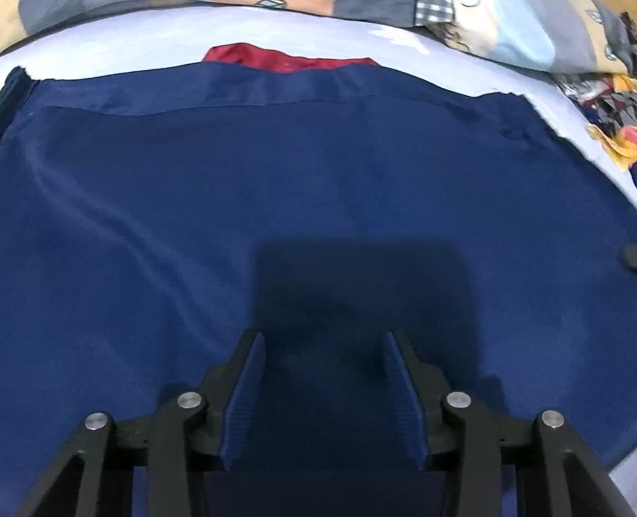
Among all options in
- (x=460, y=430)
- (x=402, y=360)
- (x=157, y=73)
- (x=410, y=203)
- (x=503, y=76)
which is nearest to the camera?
(x=460, y=430)

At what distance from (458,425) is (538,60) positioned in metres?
0.63

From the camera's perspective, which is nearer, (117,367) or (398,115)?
(117,367)

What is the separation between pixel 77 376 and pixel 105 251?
58mm

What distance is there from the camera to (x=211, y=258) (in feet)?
0.42

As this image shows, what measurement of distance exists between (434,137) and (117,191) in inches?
7.14

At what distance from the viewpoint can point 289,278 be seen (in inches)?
5.00

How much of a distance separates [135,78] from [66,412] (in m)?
0.24

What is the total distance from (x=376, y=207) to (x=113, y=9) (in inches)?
19.01

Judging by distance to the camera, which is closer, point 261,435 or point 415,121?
point 261,435

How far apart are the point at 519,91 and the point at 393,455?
0.51 meters

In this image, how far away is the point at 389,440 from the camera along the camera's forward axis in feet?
0.34

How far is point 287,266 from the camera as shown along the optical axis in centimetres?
13.0

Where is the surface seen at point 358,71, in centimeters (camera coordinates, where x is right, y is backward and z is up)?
(3.0, -22.0, 14.3)

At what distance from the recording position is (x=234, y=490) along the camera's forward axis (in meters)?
0.09

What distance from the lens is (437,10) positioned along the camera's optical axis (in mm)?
354

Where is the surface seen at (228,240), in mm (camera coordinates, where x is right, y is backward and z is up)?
(-37, -133, 8)

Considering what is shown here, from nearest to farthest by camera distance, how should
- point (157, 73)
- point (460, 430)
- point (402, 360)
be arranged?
point (460, 430) → point (402, 360) → point (157, 73)

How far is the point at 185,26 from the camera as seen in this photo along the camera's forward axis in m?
0.30

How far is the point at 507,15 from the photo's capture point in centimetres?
37.5

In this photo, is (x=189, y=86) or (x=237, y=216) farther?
(x=189, y=86)

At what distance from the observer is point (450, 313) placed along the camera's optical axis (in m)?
0.13

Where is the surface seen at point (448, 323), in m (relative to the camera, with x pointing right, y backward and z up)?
(0.054, -0.127, -0.027)
